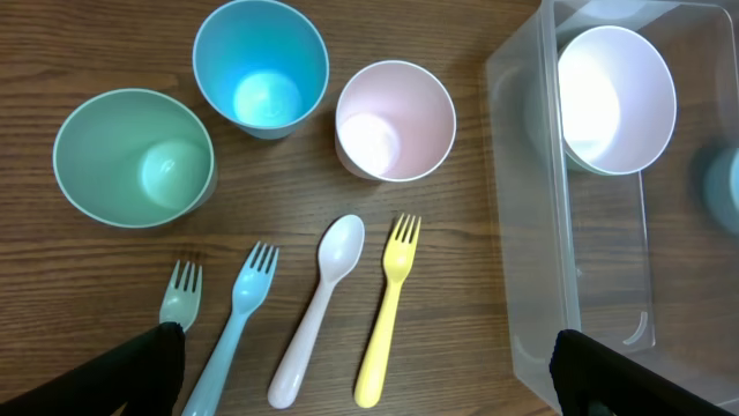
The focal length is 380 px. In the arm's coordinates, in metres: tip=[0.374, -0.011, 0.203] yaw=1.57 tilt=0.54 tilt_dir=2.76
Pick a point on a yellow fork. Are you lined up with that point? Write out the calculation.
Yellow fork: at (404, 237)
Spot straight below the gripper: (311, 260)
Offset right in the picture ≈ 0.078 m
Offset up in the picture ≈ 0.019 m
Picture right, in the arm's axes = (cos(yaw), sin(yaw)) = (cos(1.57), sin(1.57)) = (0.001, 1.000)
Picture up, in the arm's axes = (-sin(yaw), cos(yaw)) = (-1.000, 0.001)
Move = offset right × picture right + offset up × picture up = 0.078 × (0.001, 1.000) + 0.019 × (-1.000, 0.001) = (-0.019, 0.078) m
Goal = tip + move = (0.374, -0.011) + (-0.019, 0.078) = (0.355, 0.067) m
Length of the move = √((-0.019)² + 0.078²) = 0.080 m
Lined up (within 0.02 m)? 0.080 ≥ 0.02, so no
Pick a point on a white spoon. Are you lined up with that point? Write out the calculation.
White spoon: at (340, 250)
Spot straight below the gripper: (311, 260)
Offset right in the picture ≈ 0.022 m
Offset up in the picture ≈ 0.009 m
Picture right, in the arm's axes = (cos(yaw), sin(yaw)) = (cos(1.57), sin(1.57)) = (0.001, 1.000)
Picture up, in the arm's axes = (-sin(yaw), cos(yaw)) = (-1.000, 0.001)
Move = offset right × picture right + offset up × picture up = 0.022 × (0.001, 1.000) + 0.009 × (-1.000, 0.001) = (-0.009, 0.022) m
Goal = tip + move = (0.374, -0.011) + (-0.009, 0.022) = (0.365, 0.011) m
Length of the move = √((-0.009)² + 0.022²) = 0.024 m
Lined up (within 0.02 m)? 0.024 ≥ 0.02, so no
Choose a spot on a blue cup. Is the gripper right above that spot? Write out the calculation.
Blue cup: at (260, 56)
Spot straight below the gripper: (311, 260)
Offset right in the picture ≈ -0.041 m
Offset up in the picture ≈ 0.150 m
Picture right, in the arm's axes = (cos(yaw), sin(yaw)) = (cos(1.57), sin(1.57)) = (0.001, 1.000)
Picture up, in the arm's axes = (-sin(yaw), cos(yaw)) = (-1.000, 0.001)
Move = offset right × picture right + offset up × picture up = -0.041 × (0.001, 1.000) + 0.150 × (-1.000, 0.001) = (-0.150, -0.041) m
Goal = tip + move = (0.374, -0.011) + (-0.150, -0.041) = (0.224, -0.052) m
Length of the move = √((-0.150)² + (-0.041)²) = 0.156 m
Lined up (within 0.02 m)? 0.156 ≥ 0.02, so no
